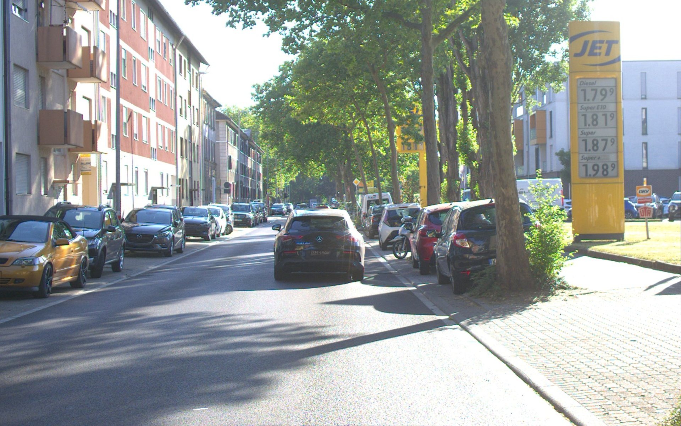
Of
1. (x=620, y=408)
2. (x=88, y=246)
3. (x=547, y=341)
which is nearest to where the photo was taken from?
(x=620, y=408)

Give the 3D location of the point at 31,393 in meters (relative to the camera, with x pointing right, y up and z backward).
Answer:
(-2.46, -1.47, -9.74)

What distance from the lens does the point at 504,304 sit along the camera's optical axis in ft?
57.5

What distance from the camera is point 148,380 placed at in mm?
10294

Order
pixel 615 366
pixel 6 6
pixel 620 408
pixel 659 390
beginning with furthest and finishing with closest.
pixel 6 6, pixel 615 366, pixel 659 390, pixel 620 408

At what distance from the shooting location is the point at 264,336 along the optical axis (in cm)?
1370

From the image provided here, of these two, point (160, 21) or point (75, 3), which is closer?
point (75, 3)

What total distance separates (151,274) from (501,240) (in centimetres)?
1095

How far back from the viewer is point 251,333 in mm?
14026

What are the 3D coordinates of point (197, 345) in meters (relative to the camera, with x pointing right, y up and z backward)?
(-1.47, -1.42, -12.70)

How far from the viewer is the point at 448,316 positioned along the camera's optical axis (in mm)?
16766

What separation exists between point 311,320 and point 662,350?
17.6ft

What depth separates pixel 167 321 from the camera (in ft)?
51.7

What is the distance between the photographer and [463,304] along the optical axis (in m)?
18.3

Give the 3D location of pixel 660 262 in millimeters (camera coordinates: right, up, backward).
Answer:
(6192, -1033, -23309)

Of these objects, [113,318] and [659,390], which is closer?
[659,390]

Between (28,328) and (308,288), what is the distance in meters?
7.14

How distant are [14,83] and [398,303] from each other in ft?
66.7

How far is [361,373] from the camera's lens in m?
10.7

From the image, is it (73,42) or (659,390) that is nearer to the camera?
(659,390)

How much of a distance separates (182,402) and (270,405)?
660 mm

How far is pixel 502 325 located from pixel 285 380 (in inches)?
215

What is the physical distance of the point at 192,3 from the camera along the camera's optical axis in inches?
1322
